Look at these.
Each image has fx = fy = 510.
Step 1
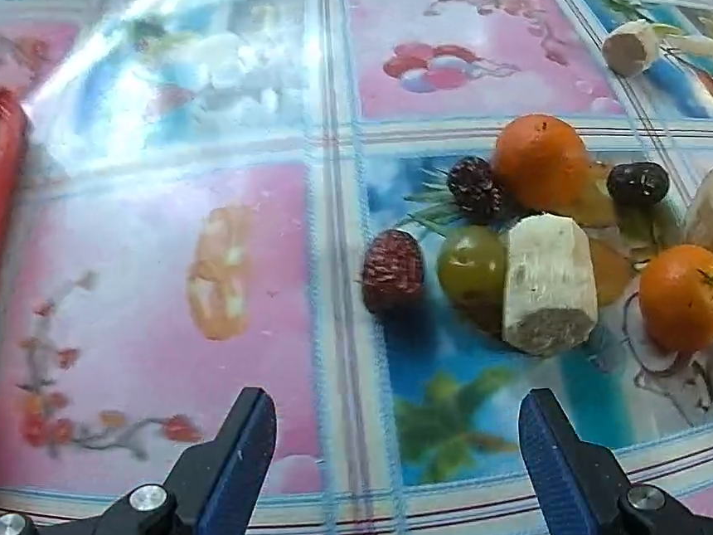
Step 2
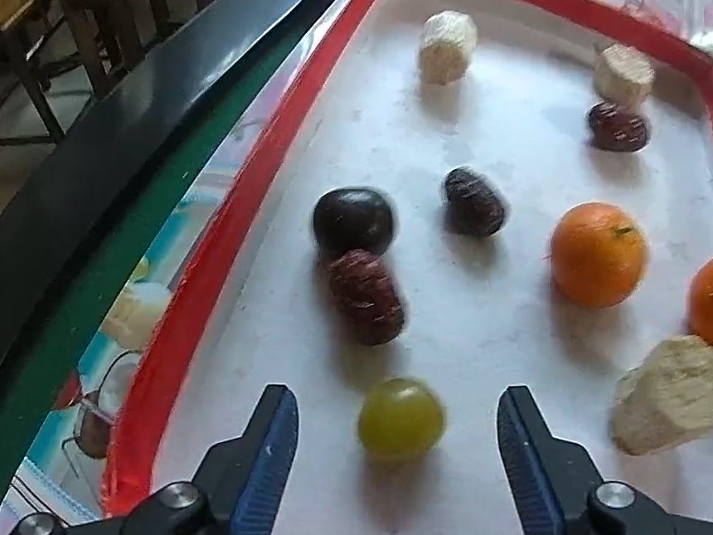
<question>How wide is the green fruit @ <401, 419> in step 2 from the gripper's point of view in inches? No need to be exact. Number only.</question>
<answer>1</answer>
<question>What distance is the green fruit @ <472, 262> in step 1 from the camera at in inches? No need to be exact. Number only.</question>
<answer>6</answer>
